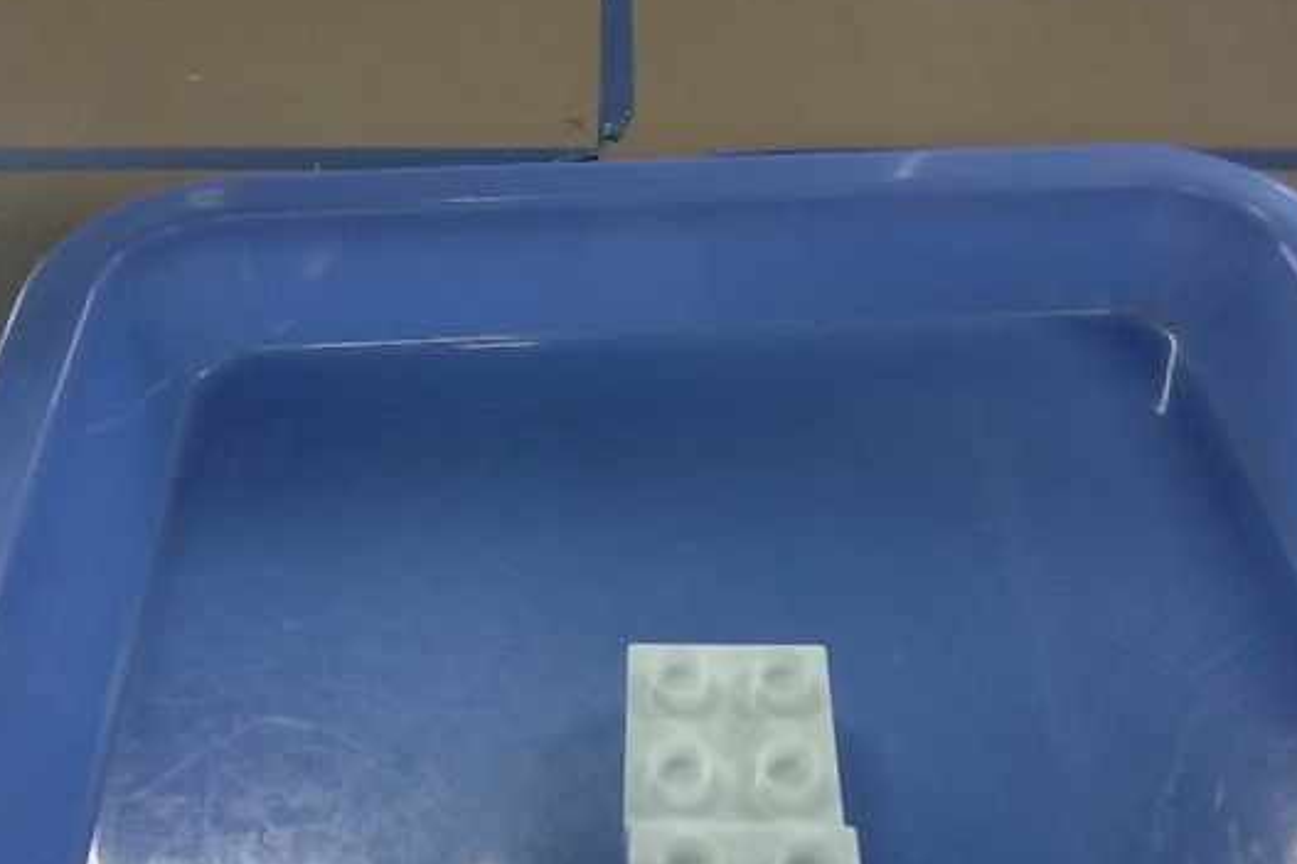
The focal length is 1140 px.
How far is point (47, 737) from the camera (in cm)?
19.0
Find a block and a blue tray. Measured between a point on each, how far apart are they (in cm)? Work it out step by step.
Block: at (724, 722), depth: about 17.4 cm
Blue tray: at (343, 464), depth: about 23.5 cm
Gap in the image plane: about 8.7 cm
Depth gap = 23.5 - 17.4 = 6.1 cm
Distance = sqrt(gap in the image plane^2 + depth gap^2) = sqrt(8.7^2 + 6.1^2) = 10.6 cm
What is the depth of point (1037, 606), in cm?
21.4
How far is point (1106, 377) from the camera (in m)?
0.25
